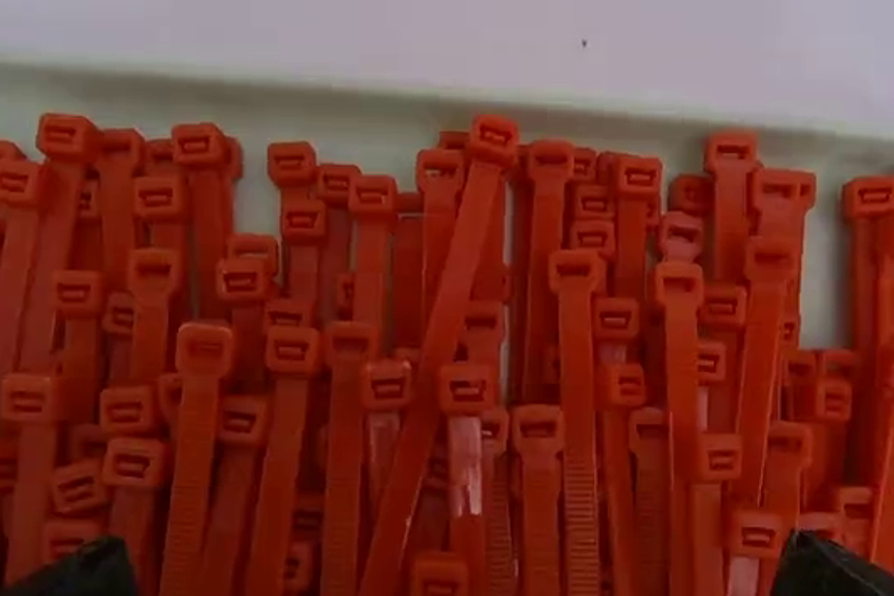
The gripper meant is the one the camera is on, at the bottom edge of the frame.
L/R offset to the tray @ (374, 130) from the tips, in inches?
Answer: 0.7 inches to the left
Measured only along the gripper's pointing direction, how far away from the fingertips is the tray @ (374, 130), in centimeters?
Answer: 7.2 centimeters
